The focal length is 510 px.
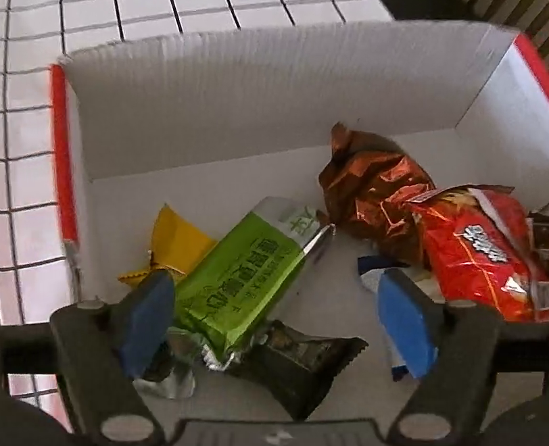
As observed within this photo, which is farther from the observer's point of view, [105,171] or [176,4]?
[176,4]

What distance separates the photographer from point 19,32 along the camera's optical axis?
0.349m

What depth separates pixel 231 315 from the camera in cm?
23.5

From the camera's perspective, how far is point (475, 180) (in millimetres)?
357

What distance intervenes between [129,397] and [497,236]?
0.201 meters

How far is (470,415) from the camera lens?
2.59 inches

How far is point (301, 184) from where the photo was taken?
1.088 feet

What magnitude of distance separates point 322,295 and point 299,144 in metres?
0.103

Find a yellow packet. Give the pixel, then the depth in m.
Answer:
(174, 235), 0.274 m

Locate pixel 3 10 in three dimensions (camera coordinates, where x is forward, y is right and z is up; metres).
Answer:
(0.354, -0.230, 0.172)

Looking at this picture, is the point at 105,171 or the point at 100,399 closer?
the point at 100,399

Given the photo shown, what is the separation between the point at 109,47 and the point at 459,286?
19.8cm

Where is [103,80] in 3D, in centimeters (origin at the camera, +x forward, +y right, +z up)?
(23.2, -8.5, 6.9)

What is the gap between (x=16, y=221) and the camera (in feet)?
0.939

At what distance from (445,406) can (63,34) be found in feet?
1.270

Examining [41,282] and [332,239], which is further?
[332,239]

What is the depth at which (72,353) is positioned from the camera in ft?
0.265

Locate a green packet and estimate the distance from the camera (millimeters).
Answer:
(238, 283), 249 millimeters

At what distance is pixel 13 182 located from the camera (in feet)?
0.972

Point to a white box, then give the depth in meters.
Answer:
[282, 106], 0.294 meters
